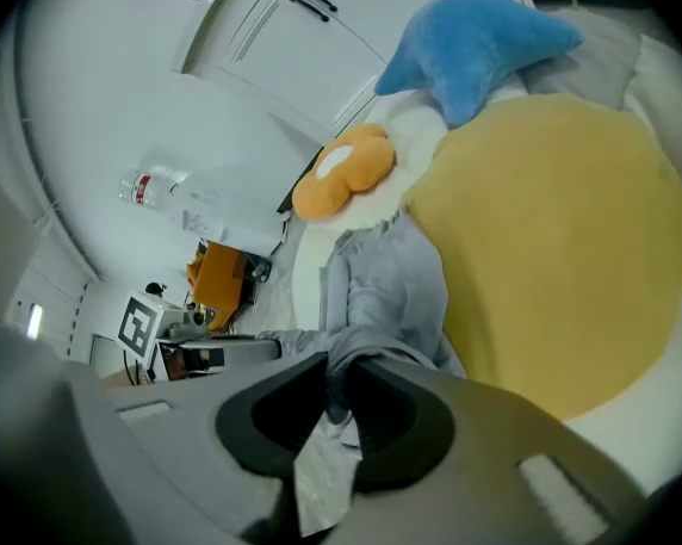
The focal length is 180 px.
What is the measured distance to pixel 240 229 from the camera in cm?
116.3

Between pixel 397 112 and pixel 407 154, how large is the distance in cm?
16.8

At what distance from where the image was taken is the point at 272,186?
1.190 m

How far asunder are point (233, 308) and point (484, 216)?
1727 mm

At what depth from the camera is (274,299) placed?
1.170m

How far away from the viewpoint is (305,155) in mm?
1026

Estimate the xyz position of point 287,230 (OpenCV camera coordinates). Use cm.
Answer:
(-40.7, -31.9, 132.5)

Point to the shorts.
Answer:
(379, 293)

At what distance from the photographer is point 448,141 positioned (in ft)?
0.629

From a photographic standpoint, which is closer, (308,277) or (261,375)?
(261,375)

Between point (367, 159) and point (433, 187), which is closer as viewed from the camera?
point (433, 187)

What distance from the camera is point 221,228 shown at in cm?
111.6

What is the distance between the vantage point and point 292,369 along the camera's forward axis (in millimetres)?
82

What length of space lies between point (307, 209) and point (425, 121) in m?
0.302

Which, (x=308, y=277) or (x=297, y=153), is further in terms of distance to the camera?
(x=297, y=153)

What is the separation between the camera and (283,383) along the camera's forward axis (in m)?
0.069

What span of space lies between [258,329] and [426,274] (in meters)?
1.422

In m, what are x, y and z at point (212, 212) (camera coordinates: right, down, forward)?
(-0.867, -0.399, 1.026)
